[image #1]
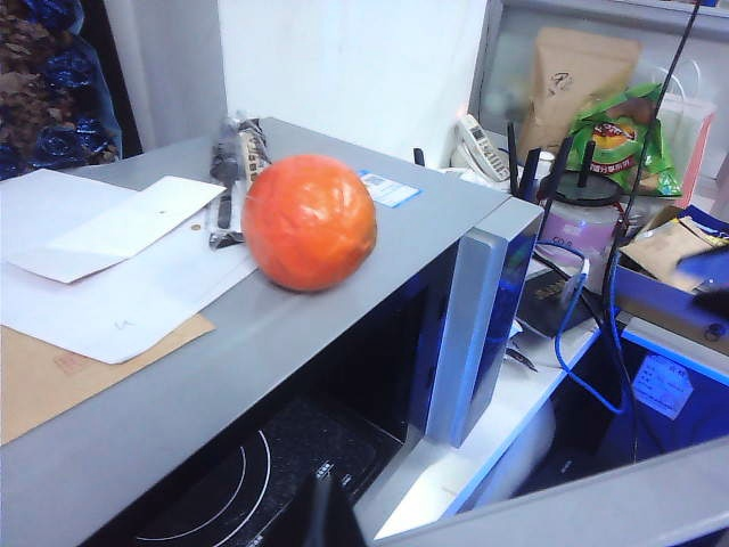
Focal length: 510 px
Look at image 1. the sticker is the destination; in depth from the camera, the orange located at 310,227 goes farther
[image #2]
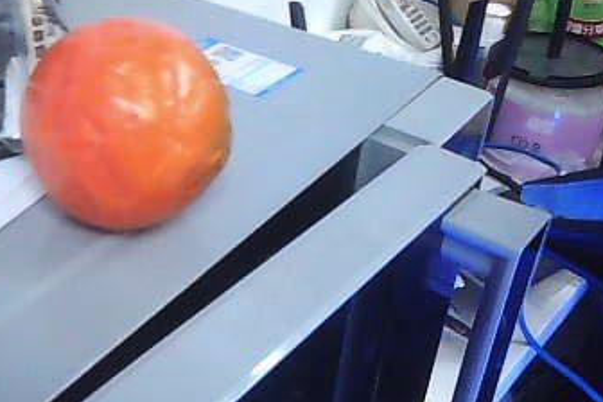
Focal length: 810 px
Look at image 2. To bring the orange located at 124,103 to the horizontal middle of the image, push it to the right.
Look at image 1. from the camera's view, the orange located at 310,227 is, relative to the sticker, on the left.
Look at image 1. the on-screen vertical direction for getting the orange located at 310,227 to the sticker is down
